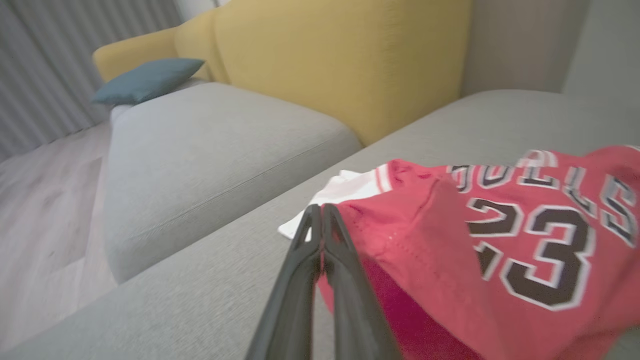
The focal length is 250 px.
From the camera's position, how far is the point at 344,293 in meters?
0.066

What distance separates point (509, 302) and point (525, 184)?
10.8cm

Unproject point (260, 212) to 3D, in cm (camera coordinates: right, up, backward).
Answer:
(-7.6, -2.8, -31.6)

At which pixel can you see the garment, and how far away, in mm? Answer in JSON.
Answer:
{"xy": [499, 240], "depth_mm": 180}

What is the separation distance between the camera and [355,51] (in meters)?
0.518

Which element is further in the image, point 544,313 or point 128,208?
point 128,208

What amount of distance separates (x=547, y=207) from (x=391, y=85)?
1.368ft

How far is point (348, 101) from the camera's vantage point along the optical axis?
1.992 feet

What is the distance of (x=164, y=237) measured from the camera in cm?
40.0

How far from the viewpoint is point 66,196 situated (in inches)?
52.18

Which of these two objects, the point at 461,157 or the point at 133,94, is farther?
the point at 133,94

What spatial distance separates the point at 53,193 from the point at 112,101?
71.4 cm

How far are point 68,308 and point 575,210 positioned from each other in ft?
3.753

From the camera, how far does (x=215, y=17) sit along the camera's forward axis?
3.909 feet

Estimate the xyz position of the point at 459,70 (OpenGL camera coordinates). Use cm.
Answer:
(36.3, 31.4, -62.2)

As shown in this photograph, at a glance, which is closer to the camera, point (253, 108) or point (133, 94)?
point (253, 108)

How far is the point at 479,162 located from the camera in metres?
0.299

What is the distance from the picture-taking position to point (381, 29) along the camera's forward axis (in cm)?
46.3
